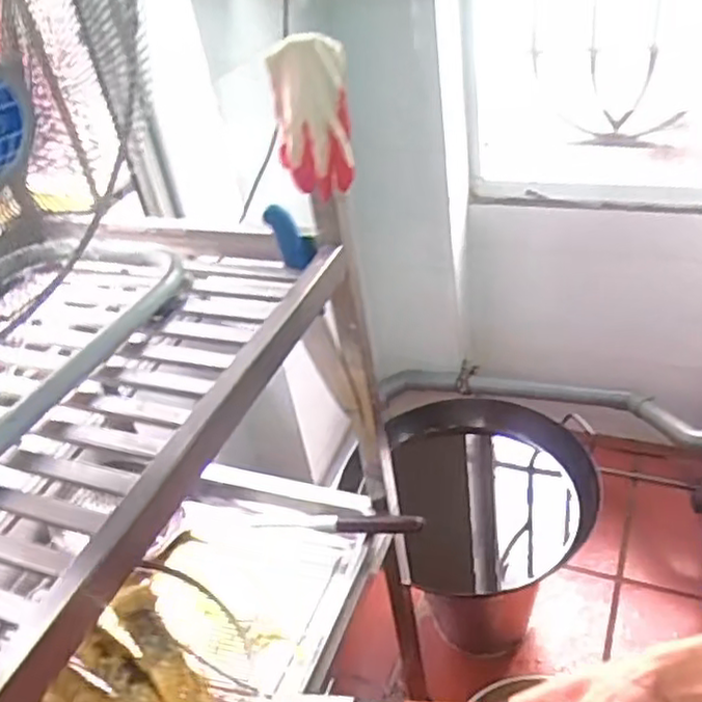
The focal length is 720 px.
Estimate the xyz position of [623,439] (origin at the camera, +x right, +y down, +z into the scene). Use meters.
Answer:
(0.715, 0.233, 1.884)

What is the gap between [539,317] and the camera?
175.7cm

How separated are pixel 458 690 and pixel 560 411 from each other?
2.247 ft

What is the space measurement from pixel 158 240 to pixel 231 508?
1.467 feet

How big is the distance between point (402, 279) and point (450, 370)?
13.39 inches

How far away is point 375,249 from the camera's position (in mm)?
1616

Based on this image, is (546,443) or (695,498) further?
(695,498)

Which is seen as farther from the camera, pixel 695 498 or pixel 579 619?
pixel 695 498

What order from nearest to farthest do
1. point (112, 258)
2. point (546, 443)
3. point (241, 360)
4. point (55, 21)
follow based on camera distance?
point (241, 360) < point (112, 258) < point (55, 21) < point (546, 443)

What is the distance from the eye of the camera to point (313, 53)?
0.678 metres

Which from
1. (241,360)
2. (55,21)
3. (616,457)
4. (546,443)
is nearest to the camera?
(241,360)

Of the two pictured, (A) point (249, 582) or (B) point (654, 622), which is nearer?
(A) point (249, 582)

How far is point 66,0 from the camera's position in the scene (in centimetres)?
102.9

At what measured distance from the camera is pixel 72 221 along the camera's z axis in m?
0.983

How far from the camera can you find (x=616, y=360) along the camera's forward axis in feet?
5.789

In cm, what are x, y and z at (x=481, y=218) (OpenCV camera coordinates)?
(31.7, -32.2, 174.6)

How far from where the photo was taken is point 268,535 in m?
1.114

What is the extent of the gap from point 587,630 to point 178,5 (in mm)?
1456

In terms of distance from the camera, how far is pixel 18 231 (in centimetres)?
100.9

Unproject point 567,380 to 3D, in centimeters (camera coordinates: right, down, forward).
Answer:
(53.4, 7.3, 177.2)

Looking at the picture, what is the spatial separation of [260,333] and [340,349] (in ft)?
0.626

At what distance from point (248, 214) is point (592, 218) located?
0.854 m

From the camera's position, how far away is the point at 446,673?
1.583m
